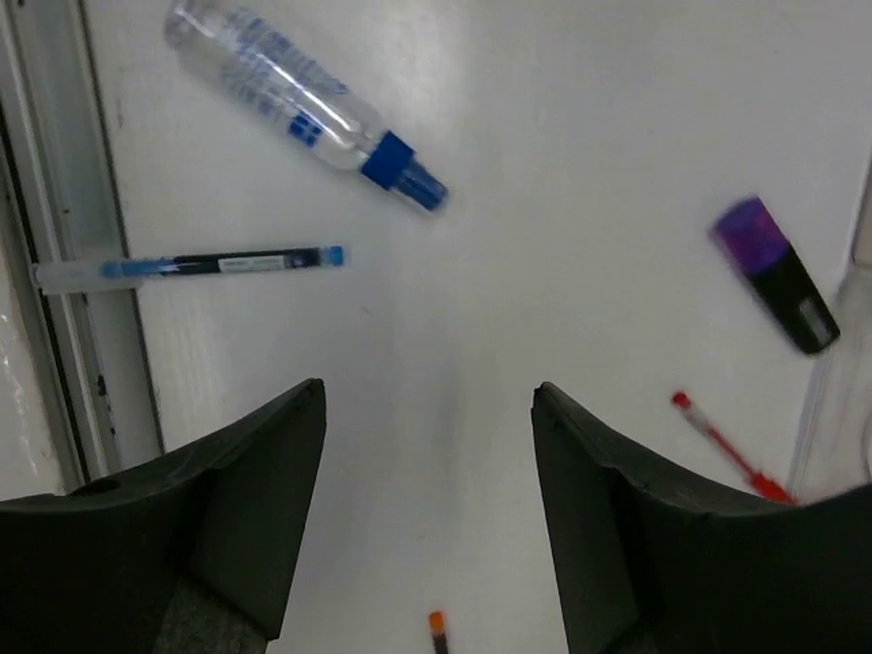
Q1. How much left-right adjustment before the fingers are lined up with the blue pen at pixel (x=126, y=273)? Tell me briefly.
A1. Looks like 5.7 in to the left.

Q2. Must the jaws be moved left so they line up with the purple highlighter?
A2. No

Q3. Along the gripper's pointing direction, would the purple highlighter lie beyond a 2 in advance?
A3. Yes

Q4. Distance the end effector must still advance to come level with the blue pen? Tell me briefly.
A4. Around 3.7 in to go.

